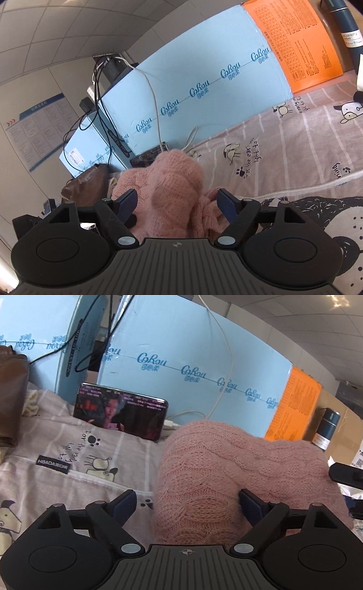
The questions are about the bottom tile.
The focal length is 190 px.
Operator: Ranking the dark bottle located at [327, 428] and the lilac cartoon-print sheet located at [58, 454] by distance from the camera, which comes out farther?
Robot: The dark bottle
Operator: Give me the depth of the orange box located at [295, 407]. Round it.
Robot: 57 centimeters
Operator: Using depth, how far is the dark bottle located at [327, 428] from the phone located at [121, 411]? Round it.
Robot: 66 centimeters
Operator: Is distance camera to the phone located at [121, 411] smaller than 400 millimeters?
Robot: Yes
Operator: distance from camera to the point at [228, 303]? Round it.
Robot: 333 centimeters
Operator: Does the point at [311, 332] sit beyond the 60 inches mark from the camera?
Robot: Yes
